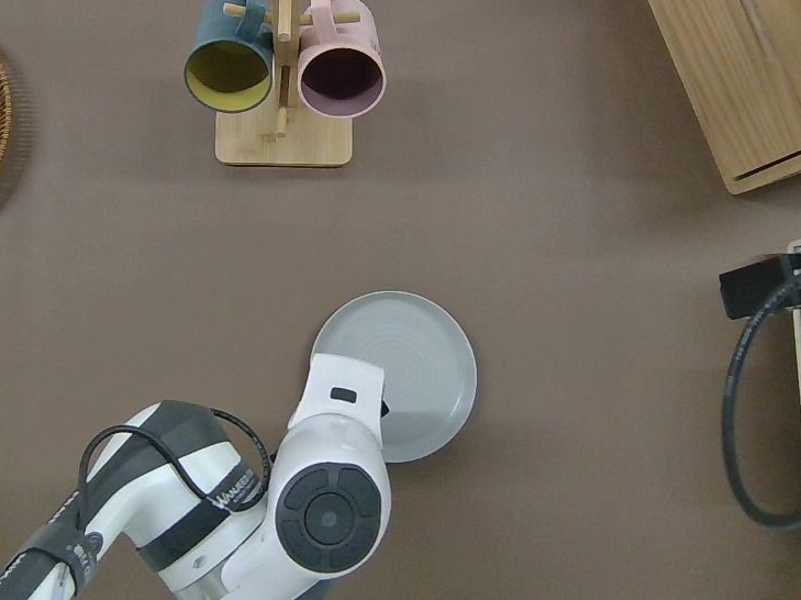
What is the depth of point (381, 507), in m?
0.498
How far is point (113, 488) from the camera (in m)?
0.499
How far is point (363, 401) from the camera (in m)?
0.636
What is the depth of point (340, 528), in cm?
48.6
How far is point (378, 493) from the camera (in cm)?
50.1
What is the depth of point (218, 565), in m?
0.520
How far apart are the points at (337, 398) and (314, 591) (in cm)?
15.6
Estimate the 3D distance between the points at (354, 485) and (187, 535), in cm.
12.2
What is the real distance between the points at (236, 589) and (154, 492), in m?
0.085
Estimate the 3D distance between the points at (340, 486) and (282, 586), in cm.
7.9
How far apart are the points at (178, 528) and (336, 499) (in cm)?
11.4
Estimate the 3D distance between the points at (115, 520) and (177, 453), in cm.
6.0
